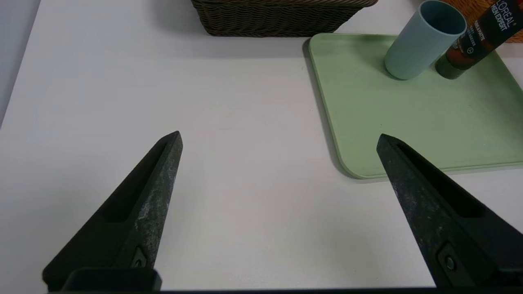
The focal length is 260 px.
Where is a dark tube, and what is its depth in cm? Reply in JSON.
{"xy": [474, 41], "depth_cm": 41.4}
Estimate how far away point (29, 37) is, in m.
0.39
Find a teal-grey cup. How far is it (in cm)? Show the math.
Location: (421, 41)
Edge pixels: (406, 24), (439, 57)
Span in pixels = √((439 − 406)² + (57 − 24)²) = 47 px
Physical span ≈ 6.9 cm
Depth = focal length × physical span / span in pixels = 260 × 6.9 / 47 = 38.2 cm
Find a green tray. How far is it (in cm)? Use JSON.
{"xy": [408, 122], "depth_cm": 41.2}
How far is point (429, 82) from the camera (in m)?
0.46
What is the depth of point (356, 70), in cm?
44.7
